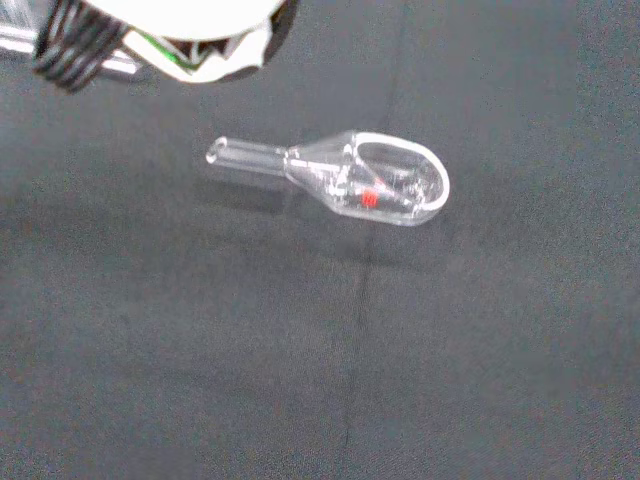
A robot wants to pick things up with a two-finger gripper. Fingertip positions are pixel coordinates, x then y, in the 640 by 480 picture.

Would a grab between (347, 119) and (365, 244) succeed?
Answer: Yes

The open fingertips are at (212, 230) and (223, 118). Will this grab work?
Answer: No

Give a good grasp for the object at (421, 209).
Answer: [[325, 223], [334, 130]]

